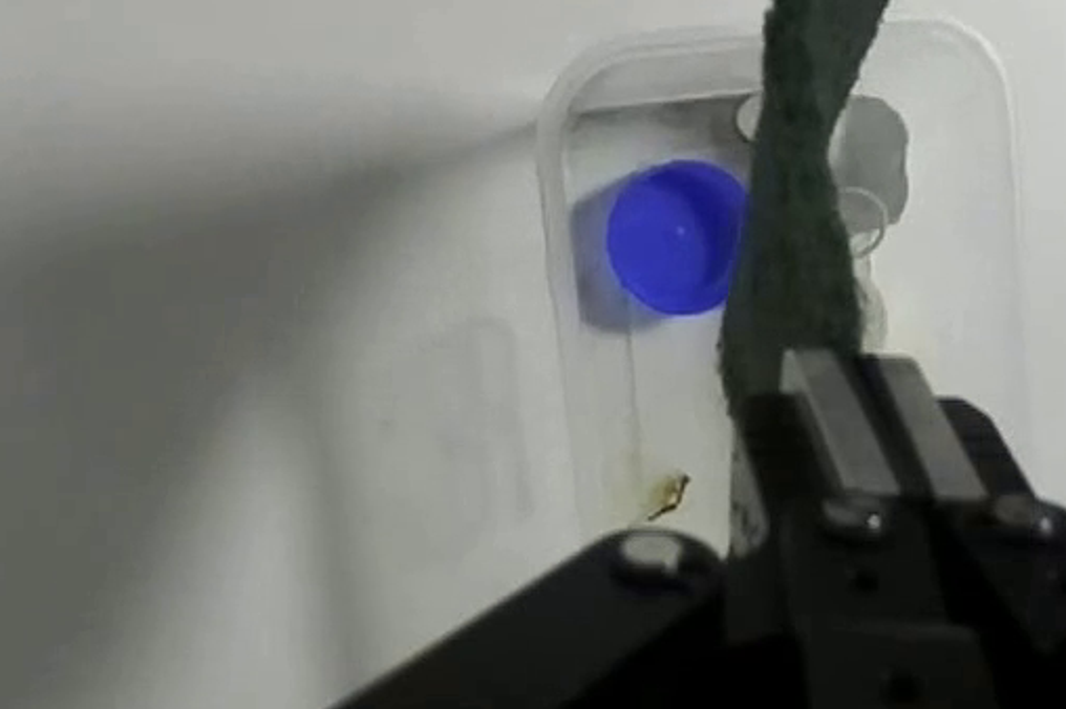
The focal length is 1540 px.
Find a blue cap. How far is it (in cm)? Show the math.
Pixel: (672, 231)
Endpoints: (660, 311), (685, 160)
Apparent size = √((685 - 660)² + (311 - 160)²) = 153 px
Real size ≈ 3.8 cm
Distance = focal length · real size / apparent size = 1540 · 3.8 / 153 = 38.2 cm
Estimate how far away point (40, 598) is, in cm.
36.8
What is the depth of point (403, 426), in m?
0.382
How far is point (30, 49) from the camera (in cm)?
35.2
